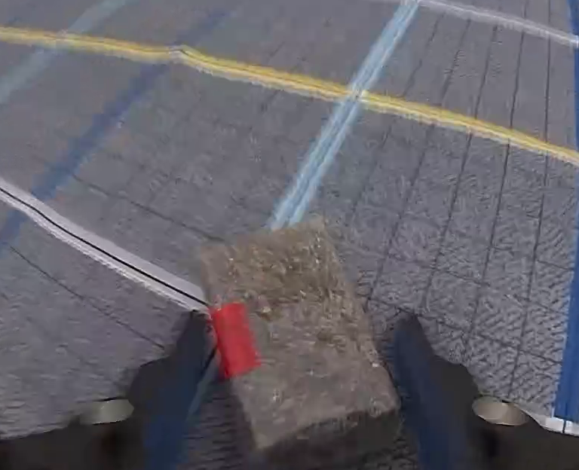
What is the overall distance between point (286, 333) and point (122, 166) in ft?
0.380

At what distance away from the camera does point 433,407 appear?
8.0 centimetres

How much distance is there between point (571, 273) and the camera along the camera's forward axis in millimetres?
136

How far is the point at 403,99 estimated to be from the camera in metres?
0.194

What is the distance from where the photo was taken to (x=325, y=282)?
11.5cm

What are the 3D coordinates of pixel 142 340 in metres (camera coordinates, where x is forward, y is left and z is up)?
(0.138, 0.046, -0.033)

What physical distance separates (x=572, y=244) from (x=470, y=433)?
0.102 meters

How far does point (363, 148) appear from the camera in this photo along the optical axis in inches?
7.02

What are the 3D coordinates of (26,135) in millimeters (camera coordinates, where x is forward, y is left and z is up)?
(209, 137, 49)

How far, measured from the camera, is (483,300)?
0.135m

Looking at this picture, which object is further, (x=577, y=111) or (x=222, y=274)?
(x=577, y=111)

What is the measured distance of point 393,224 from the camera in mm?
156

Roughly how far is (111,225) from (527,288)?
148mm

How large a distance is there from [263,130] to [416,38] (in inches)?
4.09

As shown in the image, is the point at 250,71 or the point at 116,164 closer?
the point at 116,164

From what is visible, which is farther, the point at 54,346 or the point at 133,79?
the point at 133,79

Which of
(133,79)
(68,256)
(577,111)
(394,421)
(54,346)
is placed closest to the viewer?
(394,421)

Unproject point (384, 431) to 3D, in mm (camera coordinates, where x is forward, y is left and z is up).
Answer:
(104, -23, -48)

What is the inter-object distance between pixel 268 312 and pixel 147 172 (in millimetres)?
98

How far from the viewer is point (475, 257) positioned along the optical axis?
14.4 cm

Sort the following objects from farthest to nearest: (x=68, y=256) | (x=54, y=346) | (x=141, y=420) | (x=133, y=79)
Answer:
1. (x=133, y=79)
2. (x=68, y=256)
3. (x=54, y=346)
4. (x=141, y=420)

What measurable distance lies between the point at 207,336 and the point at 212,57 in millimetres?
167

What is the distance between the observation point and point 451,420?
7.6 centimetres
